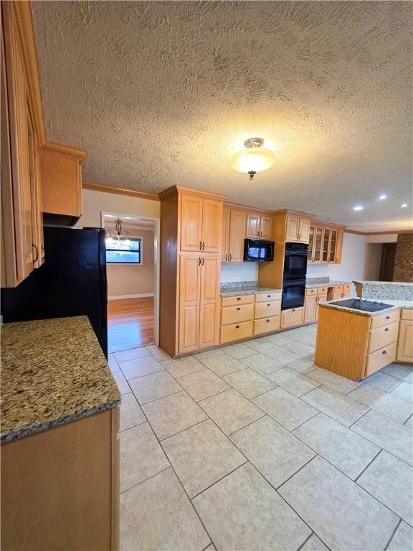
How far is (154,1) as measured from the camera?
782 mm

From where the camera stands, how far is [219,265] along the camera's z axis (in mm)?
3438

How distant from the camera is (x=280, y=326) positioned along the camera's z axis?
4316 millimetres

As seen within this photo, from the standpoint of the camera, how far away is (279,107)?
1.30 m

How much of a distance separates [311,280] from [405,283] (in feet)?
7.61

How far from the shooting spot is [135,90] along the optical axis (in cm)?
120

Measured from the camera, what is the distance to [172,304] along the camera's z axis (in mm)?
3191

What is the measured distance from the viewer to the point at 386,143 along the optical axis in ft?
5.59

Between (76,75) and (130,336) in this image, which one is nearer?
(76,75)

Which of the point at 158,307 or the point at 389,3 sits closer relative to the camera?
the point at 389,3

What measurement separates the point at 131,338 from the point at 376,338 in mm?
3627

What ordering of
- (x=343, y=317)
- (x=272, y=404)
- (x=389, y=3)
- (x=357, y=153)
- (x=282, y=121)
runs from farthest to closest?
(x=343, y=317) → (x=272, y=404) → (x=357, y=153) → (x=282, y=121) → (x=389, y=3)

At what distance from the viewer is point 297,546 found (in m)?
1.15

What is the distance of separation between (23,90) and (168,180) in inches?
70.9

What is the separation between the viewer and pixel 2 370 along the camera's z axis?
1.02m

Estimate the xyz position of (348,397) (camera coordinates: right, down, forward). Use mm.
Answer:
(1529, 1313, 2393)

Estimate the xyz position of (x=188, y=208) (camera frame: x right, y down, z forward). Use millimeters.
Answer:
(-240, -917, 3029)

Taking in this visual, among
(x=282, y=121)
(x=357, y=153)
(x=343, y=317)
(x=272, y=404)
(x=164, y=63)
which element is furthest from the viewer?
(x=343, y=317)

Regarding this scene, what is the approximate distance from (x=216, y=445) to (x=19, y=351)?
1540mm

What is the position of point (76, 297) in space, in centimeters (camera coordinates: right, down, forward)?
(-122, 20, 207)

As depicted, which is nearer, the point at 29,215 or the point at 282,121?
the point at 29,215

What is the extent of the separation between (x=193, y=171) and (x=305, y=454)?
272cm

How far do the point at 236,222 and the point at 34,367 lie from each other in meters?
3.38
